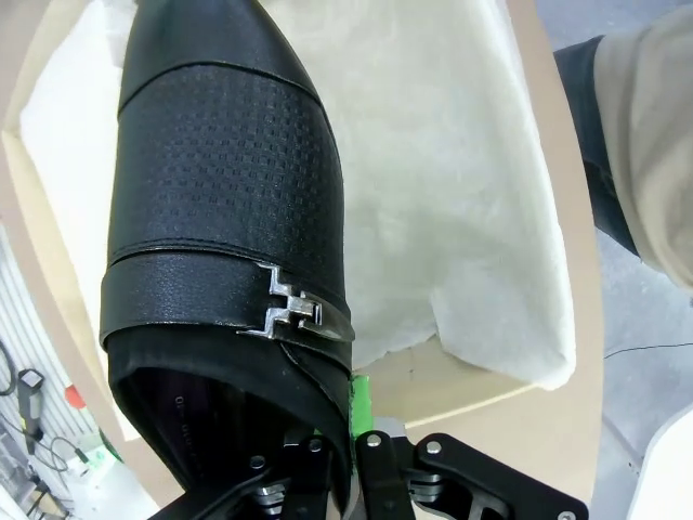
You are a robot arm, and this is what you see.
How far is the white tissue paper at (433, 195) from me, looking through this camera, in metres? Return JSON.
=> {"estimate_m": 0.314}
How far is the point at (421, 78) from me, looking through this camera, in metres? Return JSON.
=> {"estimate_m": 0.287}
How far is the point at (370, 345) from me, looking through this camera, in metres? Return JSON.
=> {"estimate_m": 0.347}
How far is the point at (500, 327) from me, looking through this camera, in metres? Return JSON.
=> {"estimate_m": 0.262}
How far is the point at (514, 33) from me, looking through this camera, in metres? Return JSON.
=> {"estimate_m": 0.273}
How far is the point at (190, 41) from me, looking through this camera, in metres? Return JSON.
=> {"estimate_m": 0.112}
